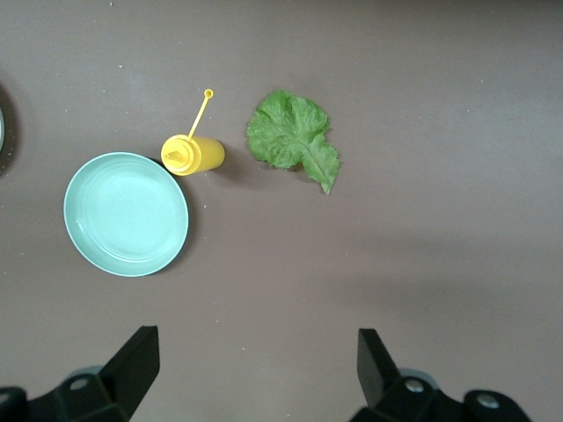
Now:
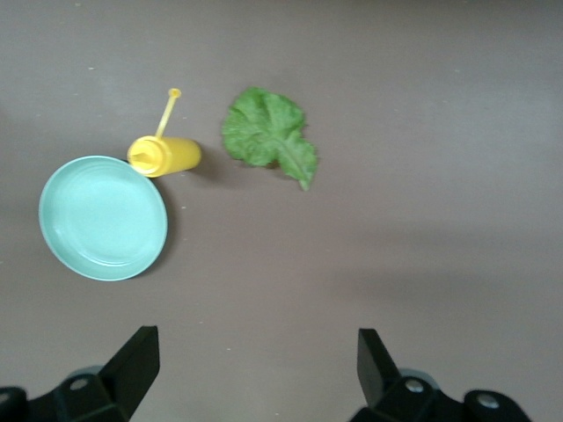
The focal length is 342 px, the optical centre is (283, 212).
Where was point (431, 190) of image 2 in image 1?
[451, 197]
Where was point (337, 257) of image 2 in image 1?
[355, 260]
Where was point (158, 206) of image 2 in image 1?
[180, 204]
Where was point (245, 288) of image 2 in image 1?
[263, 289]
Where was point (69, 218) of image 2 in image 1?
[92, 213]
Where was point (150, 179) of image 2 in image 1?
[175, 178]
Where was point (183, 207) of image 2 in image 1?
[205, 206]
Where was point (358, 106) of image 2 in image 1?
[382, 112]
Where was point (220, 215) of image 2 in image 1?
[241, 215]
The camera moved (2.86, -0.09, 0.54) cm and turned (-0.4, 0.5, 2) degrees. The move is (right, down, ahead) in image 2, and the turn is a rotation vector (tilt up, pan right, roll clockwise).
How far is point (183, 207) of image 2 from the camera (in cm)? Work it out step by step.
Match in image 1: (205, 206)
Lens distortion: small
Without the rotation = (205, 206) rotated by (0.4, -0.5, -2) degrees = (202, 206)
Disparity in x = 202 − 183 = 19 px
Pixels from centre = 202 − 283 = -81 px
Depth = (focal length × move right − pixels from centre × move ahead) ÷ disparity = (342 × 2.86 − (-81) × 0.54) ÷ 19 = (978.12 − (-43.74)) ÷ 19 = 1021.86 ÷ 19 = 53.8 cm
